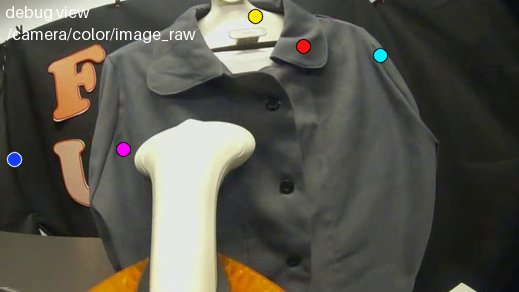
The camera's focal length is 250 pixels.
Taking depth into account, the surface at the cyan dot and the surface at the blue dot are 134 cm apart.
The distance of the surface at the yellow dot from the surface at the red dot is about 10 cm.
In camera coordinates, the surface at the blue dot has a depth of 71 cm.
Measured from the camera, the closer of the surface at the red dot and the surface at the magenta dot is the surface at the magenta dot.
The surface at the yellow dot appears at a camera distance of 31 cm.
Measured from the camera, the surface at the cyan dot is 30 cm away.
